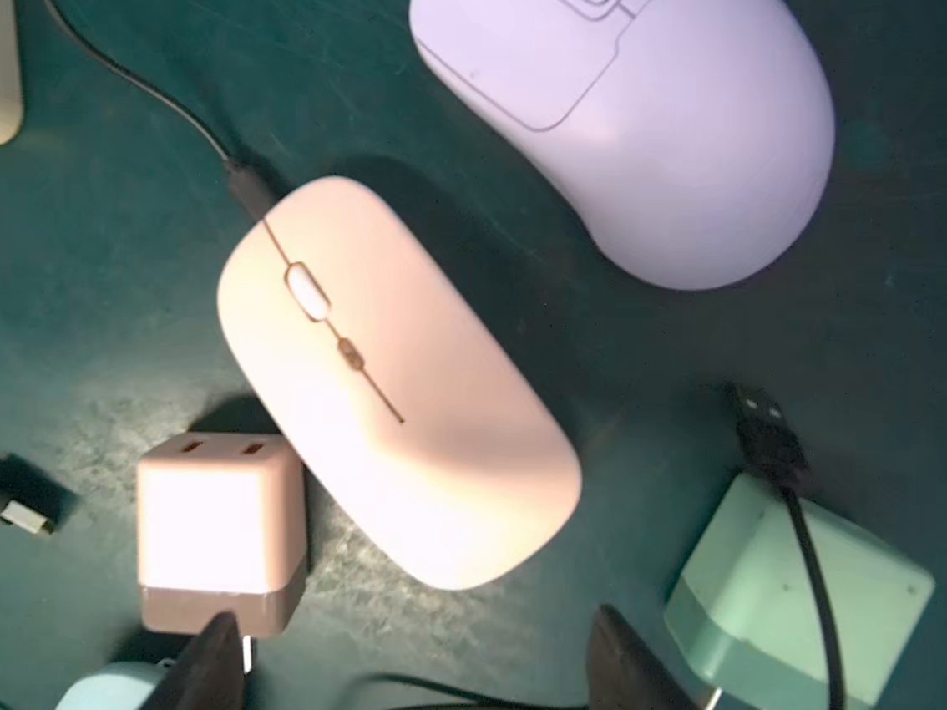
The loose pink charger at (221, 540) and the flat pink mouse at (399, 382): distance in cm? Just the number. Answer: 6.0
